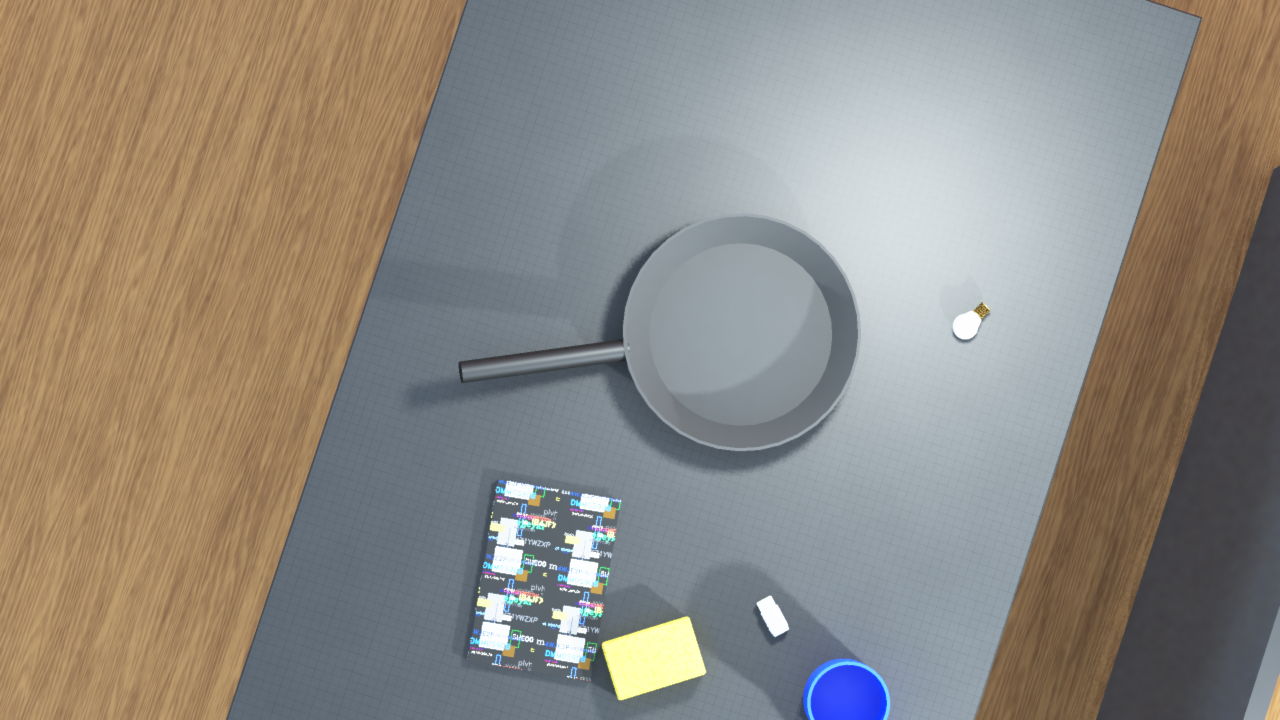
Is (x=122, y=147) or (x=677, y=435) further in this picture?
(x=122, y=147)

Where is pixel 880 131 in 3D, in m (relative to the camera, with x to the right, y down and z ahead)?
(0.246, -0.233, 3.735)

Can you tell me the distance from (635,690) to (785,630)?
16.4 cm

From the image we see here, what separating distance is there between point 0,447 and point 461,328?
1.09m

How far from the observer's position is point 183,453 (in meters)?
4.61

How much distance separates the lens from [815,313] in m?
3.72

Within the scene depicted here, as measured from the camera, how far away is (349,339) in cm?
462.0

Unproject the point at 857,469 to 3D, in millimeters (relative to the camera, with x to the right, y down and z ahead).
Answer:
(221, 111, 3717)

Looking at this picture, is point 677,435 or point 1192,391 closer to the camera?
point 677,435

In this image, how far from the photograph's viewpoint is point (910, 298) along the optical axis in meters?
3.73

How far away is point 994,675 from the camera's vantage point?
15.083 feet

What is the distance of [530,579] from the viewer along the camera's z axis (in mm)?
3702

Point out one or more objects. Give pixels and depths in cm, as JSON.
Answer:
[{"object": "plug", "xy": [772, 616], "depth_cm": 369.5}, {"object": "bulb", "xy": [969, 322], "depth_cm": 370.1}]

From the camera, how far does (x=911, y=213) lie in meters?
3.73

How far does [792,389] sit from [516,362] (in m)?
0.29

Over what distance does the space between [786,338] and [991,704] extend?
3.376 ft

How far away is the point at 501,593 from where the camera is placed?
3701 mm
